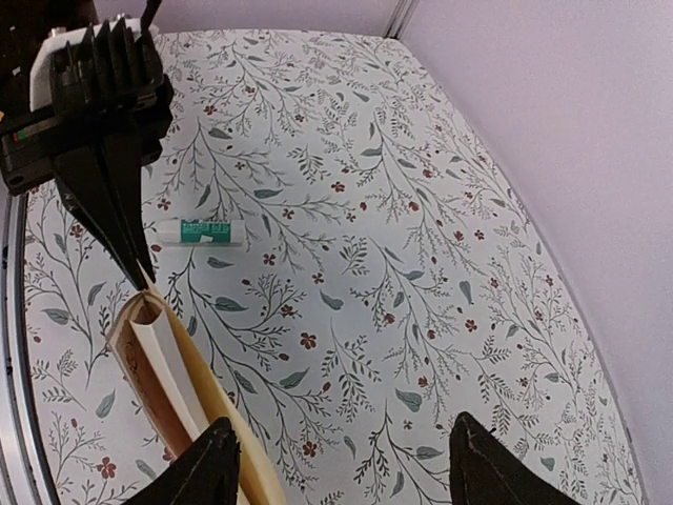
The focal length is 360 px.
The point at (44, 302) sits 267 mm from the camera.
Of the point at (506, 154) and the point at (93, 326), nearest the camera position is the point at (93, 326).
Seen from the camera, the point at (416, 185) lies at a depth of 491 mm.
